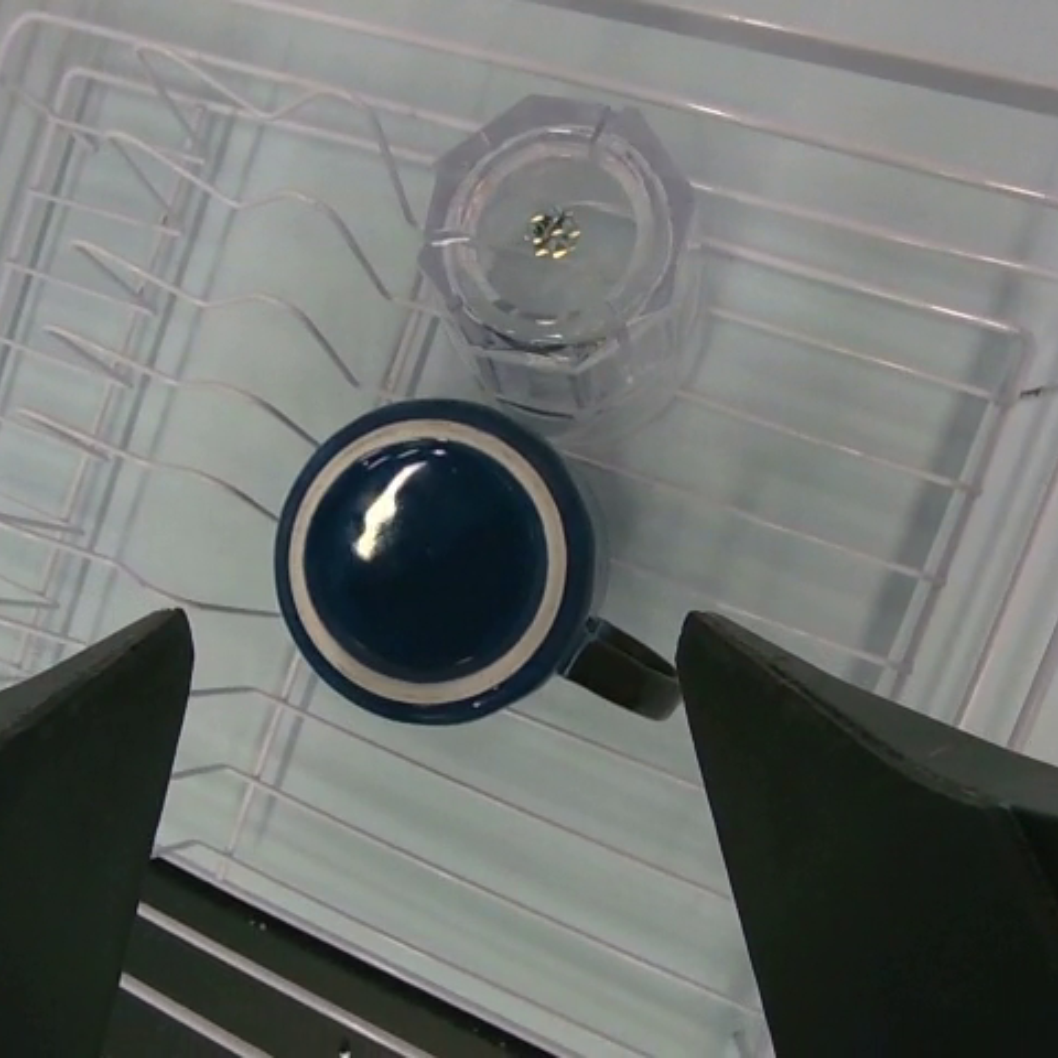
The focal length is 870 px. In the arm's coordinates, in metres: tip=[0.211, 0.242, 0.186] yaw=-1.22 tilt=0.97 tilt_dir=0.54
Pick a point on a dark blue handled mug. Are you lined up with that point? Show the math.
Dark blue handled mug: at (437, 567)
Where the gripper would land if it went straight down: (505, 618)
Offset right in the image ~ -0.017 m
Offset up in the image ~ 0.013 m
Image right, in the arm's axes = (cos(yaw), sin(yaw)) = (cos(-1.22), sin(-1.22)) = (0.344, -0.939)
Image up, in the arm's axes = (-sin(yaw), cos(yaw)) = (0.939, 0.344)
Move = offset right * image right + offset up * image up = -0.017 * (0.344, -0.939) + 0.013 * (0.939, 0.344) = (0.006, 0.020) m
Goal = tip + move = (0.211, 0.242) + (0.006, 0.020) = (0.217, 0.262) m
Distance to move = sqrt(0.006**2 + 0.020**2) = 0.021 m
Lined up (within 0.02 m)? 0.021 >= 0.02, so no
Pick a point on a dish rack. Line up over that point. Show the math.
Dish rack: at (124, 281)
Where the gripper would land if it went straight down: (505, 618)
Offset right in the image ~ -0.180 m
Offset up in the image ~ 0.135 m
Image right, in the arm's axes = (cos(yaw), sin(yaw)) = (cos(-1.22), sin(-1.22)) = (0.344, -0.939)
Image up, in the arm's axes = (-sin(yaw), cos(yaw)) = (0.939, 0.344)
Move = offset right * image right + offset up * image up = -0.180 * (0.344, -0.939) + 0.135 * (0.939, 0.344) = (0.065, 0.215) m
Goal = tip + move = (0.211, 0.242) + (0.065, 0.215) = (0.276, 0.457) m
Distance to move = sqrt(0.065**2 + 0.215**2) = 0.225 m
Lined up to begin with (within 0.02 m)? 0.225 >= 0.02, so no
